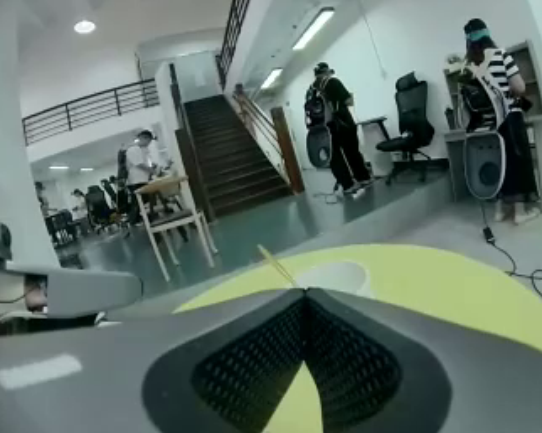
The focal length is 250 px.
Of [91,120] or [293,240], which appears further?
[91,120]

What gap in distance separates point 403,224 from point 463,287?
2.074 metres

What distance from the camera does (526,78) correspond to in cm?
129.7

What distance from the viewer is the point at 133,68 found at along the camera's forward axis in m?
6.609

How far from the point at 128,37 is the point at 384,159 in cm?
814.4

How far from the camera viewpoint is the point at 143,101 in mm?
6868

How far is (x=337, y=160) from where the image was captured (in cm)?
288.6

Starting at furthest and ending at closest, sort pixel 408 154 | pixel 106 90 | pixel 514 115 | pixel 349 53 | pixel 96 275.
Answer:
pixel 106 90 > pixel 349 53 > pixel 408 154 > pixel 514 115 > pixel 96 275

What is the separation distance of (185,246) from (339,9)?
406.0 centimetres

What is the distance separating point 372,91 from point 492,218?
240.6 centimetres

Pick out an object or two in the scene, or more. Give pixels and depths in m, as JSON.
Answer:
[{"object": "cup", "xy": [334, 277], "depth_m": 0.346}]

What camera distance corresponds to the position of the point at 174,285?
73.73 inches

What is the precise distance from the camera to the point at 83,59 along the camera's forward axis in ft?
19.729

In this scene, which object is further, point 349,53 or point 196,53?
point 196,53

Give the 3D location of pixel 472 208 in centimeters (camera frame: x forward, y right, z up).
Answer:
(199.1, 189.7, 0.3)

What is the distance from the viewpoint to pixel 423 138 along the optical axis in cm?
239.2

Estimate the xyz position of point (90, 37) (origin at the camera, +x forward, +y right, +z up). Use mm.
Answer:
(5778, -5751, 5026)

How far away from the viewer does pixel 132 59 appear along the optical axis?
6487 millimetres
